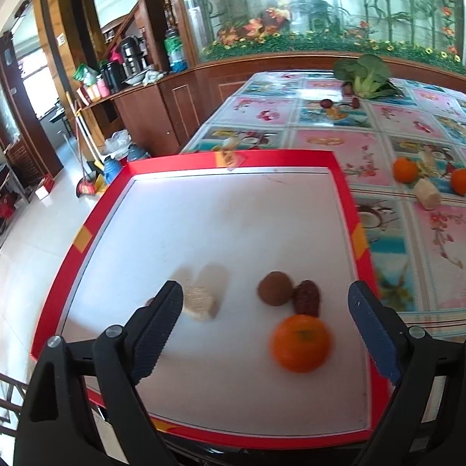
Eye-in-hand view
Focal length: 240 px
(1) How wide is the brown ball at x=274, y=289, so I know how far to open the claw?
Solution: Around 2.2 centimetres across.
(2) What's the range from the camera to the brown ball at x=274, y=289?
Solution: Estimated at 14.3 centimetres.
